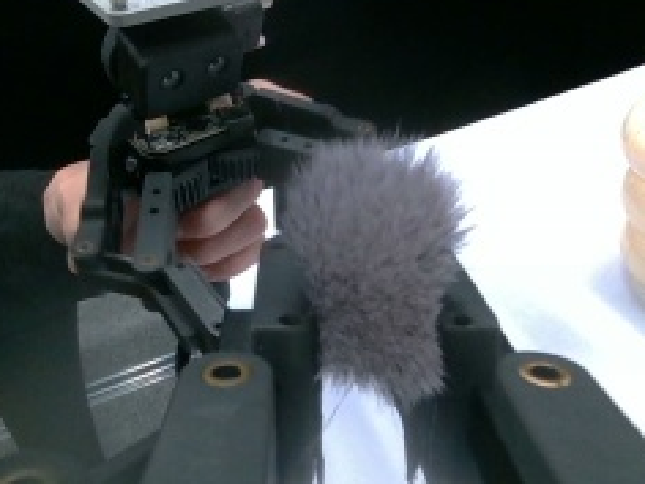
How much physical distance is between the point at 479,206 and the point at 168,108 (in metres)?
0.282

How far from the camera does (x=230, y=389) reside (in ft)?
0.225

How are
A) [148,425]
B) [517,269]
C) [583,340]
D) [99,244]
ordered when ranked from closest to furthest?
[99,244]
[583,340]
[517,269]
[148,425]

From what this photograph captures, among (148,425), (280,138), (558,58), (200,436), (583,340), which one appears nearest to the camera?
(200,436)

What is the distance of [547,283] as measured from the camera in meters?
0.356

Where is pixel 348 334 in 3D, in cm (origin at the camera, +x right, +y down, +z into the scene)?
(0.3, 1.3, 8.1)

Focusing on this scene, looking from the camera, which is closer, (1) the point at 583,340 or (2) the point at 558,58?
(1) the point at 583,340

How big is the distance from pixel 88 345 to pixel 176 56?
61.22 inches

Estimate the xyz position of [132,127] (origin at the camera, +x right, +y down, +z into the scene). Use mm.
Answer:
(-74, -45, 228)

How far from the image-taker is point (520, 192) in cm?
44.6

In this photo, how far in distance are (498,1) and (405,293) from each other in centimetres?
97.4

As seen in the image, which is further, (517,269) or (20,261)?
(517,269)

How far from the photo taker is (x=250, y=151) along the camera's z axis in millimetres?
236

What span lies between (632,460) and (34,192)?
1.036 feet

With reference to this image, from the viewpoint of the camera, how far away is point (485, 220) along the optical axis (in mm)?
427

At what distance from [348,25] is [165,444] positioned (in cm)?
94.1

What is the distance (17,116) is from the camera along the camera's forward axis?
1067 millimetres

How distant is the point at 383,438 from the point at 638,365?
0.417 ft

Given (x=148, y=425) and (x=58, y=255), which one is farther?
(x=148, y=425)

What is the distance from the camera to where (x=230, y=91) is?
0.244m

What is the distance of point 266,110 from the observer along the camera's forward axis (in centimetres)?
24.6

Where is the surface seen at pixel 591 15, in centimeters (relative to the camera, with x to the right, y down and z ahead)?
(43.1, -36.5, 96.7)

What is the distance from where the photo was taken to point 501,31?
95.7 cm
